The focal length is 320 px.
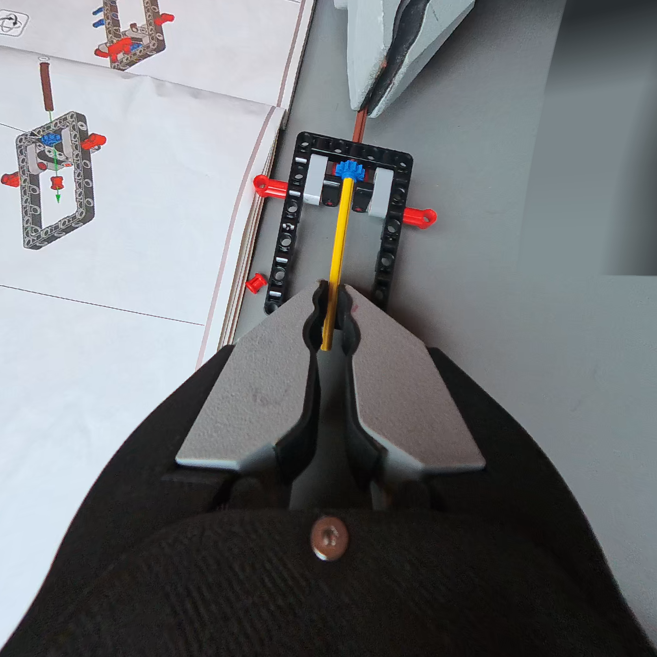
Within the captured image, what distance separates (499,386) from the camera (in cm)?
15.5

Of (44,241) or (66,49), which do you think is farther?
(66,49)

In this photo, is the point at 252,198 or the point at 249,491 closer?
the point at 249,491

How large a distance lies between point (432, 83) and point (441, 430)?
0.719ft

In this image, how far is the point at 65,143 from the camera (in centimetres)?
15.5

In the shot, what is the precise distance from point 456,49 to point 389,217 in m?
0.15

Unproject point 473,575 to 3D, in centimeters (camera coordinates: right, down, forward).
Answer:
(2.1, 3.6, 4.7)

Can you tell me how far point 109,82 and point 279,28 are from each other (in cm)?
10.4

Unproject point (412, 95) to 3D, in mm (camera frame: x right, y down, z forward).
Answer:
(52, -144, 190)

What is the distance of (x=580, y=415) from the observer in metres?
0.15

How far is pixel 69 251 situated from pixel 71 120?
0.227 ft

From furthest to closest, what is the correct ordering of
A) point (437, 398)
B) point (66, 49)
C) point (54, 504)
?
point (66, 49)
point (54, 504)
point (437, 398)

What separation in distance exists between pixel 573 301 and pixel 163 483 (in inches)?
7.86

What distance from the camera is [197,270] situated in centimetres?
15.1

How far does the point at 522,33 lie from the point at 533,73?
3.5cm

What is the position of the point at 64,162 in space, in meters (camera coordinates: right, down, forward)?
(-0.129, -0.081, 0.154)

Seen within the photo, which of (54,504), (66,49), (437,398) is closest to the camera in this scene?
(437,398)

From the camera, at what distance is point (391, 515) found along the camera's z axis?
5.4 centimetres

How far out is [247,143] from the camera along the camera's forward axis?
0.16 meters

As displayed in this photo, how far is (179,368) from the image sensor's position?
0.14 metres

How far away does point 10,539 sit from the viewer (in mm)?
124

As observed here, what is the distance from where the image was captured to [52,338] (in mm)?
141
